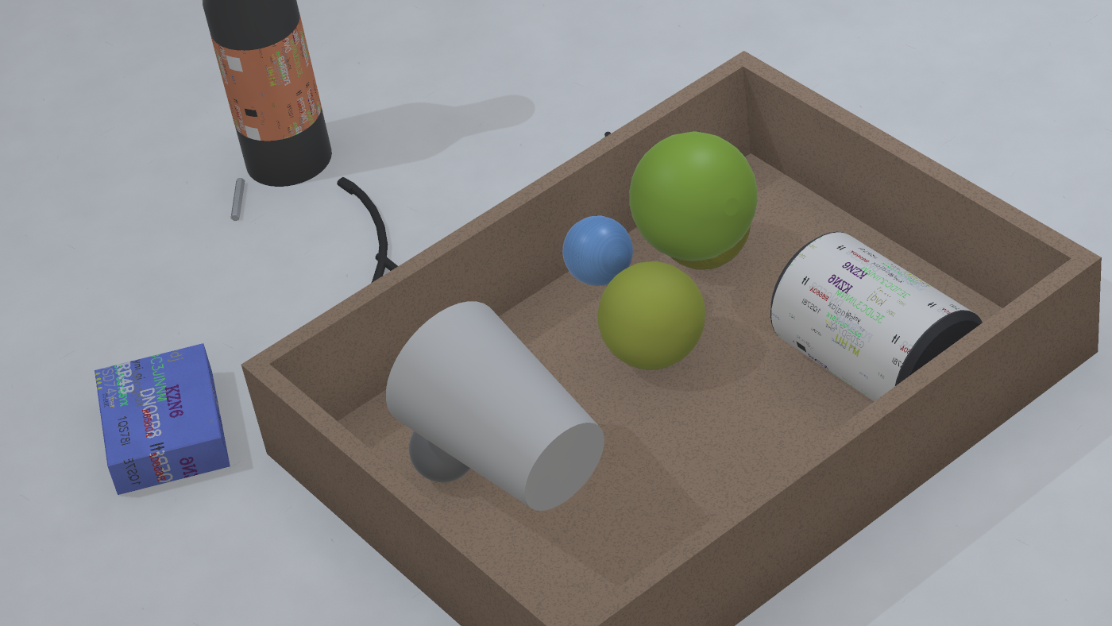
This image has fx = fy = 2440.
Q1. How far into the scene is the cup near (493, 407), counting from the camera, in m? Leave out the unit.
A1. 1.32

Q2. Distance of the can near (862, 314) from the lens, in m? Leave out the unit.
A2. 1.39

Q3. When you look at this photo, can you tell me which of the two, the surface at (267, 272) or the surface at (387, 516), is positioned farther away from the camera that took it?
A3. surface at (267, 272)

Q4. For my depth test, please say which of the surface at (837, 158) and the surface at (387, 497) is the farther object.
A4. surface at (837, 158)

